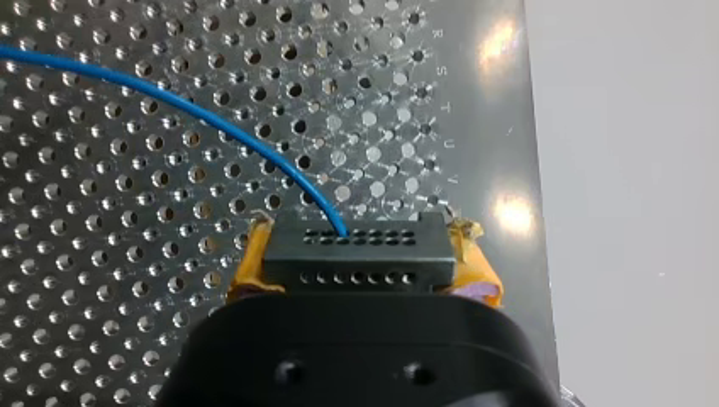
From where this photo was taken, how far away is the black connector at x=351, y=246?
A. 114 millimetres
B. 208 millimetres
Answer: A.
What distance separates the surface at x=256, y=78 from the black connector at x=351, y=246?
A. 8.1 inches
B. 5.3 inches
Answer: A.
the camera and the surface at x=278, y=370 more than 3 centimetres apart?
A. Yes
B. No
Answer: A.
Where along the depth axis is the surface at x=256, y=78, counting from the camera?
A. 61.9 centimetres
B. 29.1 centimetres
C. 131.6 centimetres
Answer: B.
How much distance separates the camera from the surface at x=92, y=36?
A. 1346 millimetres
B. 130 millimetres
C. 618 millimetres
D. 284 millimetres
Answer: D.
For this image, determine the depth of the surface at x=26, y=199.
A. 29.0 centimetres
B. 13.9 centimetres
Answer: A.
